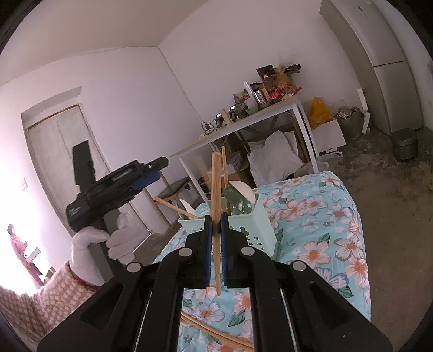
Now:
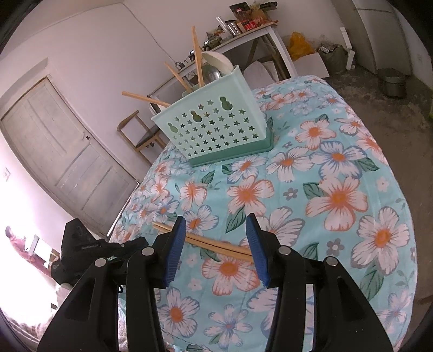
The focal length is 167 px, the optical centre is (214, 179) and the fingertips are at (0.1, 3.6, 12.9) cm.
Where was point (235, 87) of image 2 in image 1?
[254, 222]
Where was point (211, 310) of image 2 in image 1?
out of view
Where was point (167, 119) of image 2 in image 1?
[192, 226]
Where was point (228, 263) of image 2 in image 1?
[226, 346]
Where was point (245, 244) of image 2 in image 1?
[240, 336]
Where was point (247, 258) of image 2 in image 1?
[240, 345]
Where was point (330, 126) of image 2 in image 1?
[328, 250]
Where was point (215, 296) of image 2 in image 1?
out of view
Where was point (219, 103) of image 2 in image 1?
[238, 230]
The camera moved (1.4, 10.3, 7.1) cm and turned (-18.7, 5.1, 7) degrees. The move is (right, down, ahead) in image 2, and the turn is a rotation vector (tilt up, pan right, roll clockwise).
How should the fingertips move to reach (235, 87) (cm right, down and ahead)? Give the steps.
Match in image 1: (254, 222)
Lens distortion: too large to triangulate
Estimated depth ≈ 20.4 cm
Right of the camera ≈ 2.9 cm
Down from the camera ≈ -12.7 cm
Offset = (right, down, depth) − fingertips = (2.9, -12.7, 20.4) − (0.1, 3.6, 12.9) = (2.8, -16.3, 7.5) cm
Would closing now pinch that exact spot? no
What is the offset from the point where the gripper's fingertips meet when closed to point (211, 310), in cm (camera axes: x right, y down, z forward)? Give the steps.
Match in image 1: out of view, so can't triangulate
Estimated depth ≈ 13.3 cm
Right of the camera ≈ -0.3 cm
Down from the camera ≈ 13.6 cm
Offset = (right, down, depth) − fingertips = (-0.3, 13.6, 13.3) − (0.1, 3.6, 12.9) = (-0.4, 10.0, 0.4) cm
Would closing now pinch that exact spot? no
